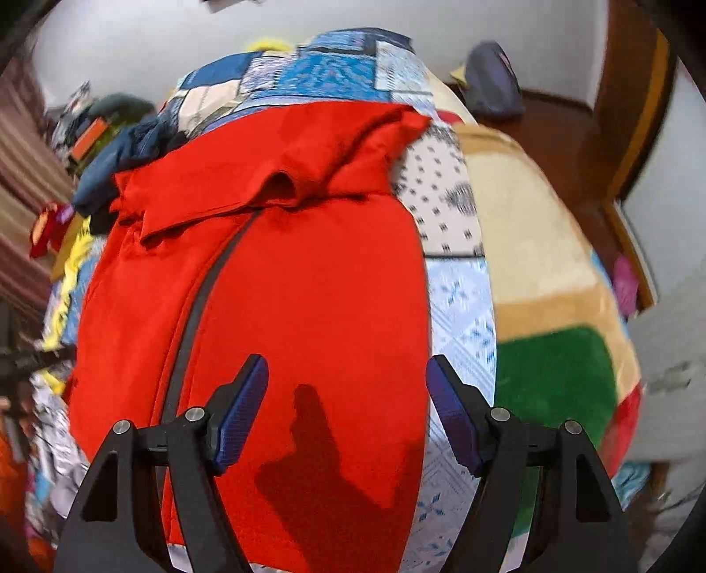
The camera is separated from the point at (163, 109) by 504 mm.
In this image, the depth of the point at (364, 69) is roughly 433 mm.
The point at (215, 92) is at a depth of 513 mm.
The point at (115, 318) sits 176 mm from the camera.
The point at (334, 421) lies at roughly 128 mm from the camera.
